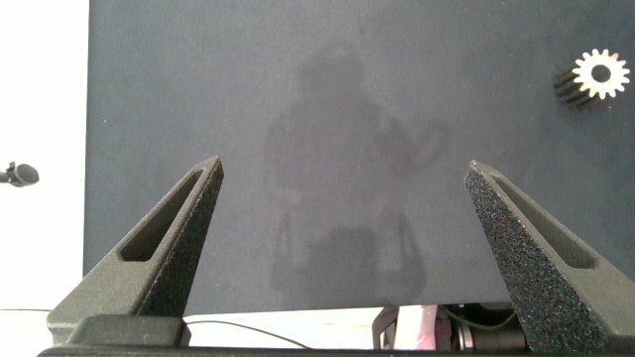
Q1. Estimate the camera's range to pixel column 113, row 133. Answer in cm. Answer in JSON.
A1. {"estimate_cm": 31}

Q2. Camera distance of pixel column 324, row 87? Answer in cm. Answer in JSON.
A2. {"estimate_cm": 30}

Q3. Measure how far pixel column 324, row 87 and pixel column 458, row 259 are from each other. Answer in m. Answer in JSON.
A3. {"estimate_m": 0.19}

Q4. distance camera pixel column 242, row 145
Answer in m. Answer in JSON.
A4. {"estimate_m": 0.30}

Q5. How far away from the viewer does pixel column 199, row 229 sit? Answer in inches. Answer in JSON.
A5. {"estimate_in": 4}

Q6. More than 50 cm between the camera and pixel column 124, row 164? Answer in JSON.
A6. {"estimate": false}

